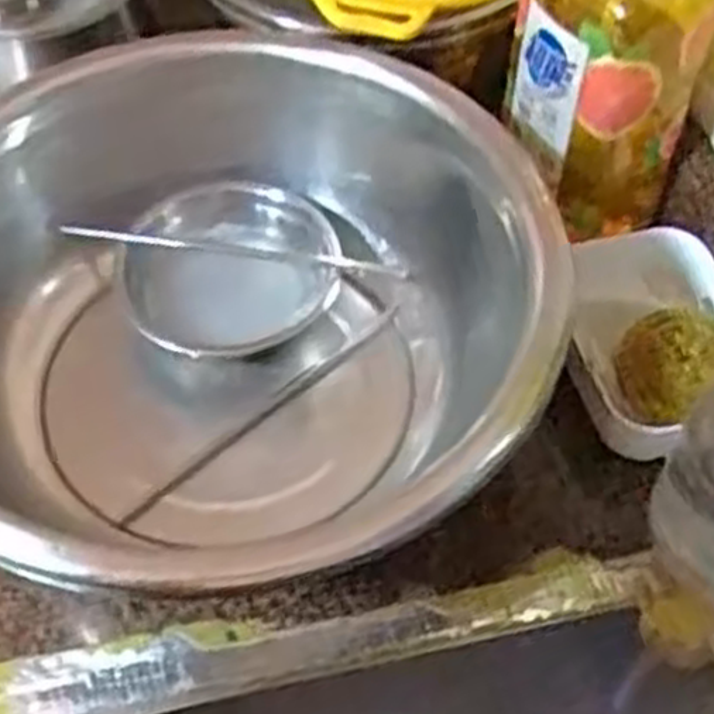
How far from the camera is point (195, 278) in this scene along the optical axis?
701mm

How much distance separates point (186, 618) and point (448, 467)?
0.619ft

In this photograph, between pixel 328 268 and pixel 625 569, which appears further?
pixel 328 268

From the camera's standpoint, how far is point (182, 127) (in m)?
0.711

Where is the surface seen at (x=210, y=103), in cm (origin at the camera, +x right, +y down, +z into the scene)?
(-9.7, -16.8, 70.7)

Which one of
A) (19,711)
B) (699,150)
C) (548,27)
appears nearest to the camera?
(19,711)

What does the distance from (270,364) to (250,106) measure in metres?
0.173

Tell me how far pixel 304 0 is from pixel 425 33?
0.269 ft

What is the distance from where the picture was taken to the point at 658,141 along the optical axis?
691mm

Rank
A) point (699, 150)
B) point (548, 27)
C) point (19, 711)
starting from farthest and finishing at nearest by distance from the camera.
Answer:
point (699, 150), point (548, 27), point (19, 711)

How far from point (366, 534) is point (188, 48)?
0.364 m

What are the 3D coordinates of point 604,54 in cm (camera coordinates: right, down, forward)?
(13.8, -17.0, 61.5)

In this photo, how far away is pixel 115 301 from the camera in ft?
2.297

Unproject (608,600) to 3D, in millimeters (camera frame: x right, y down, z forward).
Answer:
(139, 135, 602)

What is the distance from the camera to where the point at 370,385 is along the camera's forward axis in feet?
2.246

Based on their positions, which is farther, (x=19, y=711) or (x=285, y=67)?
(x=285, y=67)

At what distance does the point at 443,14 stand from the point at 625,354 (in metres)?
0.245

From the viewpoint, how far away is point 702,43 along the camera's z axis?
0.628 metres

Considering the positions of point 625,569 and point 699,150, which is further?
point 699,150

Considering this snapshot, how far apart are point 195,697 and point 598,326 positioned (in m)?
0.337

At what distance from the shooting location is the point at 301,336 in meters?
0.685

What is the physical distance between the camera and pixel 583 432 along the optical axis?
66.0cm

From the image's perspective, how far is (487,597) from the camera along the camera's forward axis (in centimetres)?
60.0
